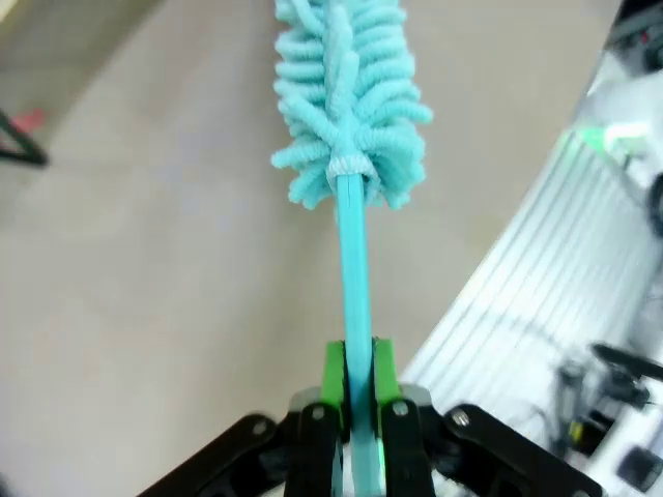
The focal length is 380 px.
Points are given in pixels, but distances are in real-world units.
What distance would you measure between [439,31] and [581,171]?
0.393m

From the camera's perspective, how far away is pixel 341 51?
12.7cm

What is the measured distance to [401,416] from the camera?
0.328 feet

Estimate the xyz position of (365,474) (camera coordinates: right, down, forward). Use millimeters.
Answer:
(11, 82, 124)

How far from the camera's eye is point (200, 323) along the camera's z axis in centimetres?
31.1

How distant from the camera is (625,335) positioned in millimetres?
604

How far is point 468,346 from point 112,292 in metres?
0.469

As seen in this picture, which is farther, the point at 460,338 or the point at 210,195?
the point at 460,338

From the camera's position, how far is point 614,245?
0.572 meters

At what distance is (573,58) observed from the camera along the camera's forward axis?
0.362m

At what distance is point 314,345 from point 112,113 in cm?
27.9

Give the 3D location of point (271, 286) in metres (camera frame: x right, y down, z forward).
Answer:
(-0.055, 0.027, 0.319)

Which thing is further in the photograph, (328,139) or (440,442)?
(328,139)

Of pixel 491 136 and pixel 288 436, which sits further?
pixel 491 136

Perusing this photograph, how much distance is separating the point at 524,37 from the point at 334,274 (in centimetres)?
34.8

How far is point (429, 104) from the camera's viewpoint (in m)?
0.330

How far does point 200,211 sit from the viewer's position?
30.2 cm

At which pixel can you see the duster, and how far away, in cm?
(347, 98), 12.7 cm
